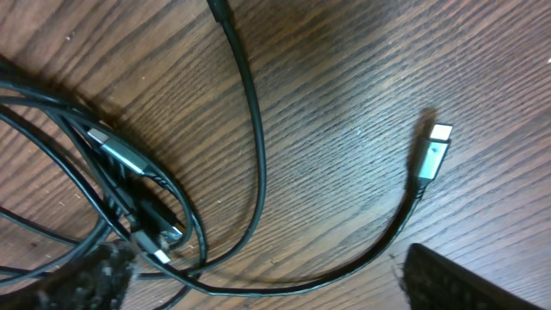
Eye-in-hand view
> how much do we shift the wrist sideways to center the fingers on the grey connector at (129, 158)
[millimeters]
My estimate is 67 millimeters left.
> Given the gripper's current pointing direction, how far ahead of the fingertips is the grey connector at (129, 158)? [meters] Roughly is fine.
Roughly 0.04 meters ahead of the tips.
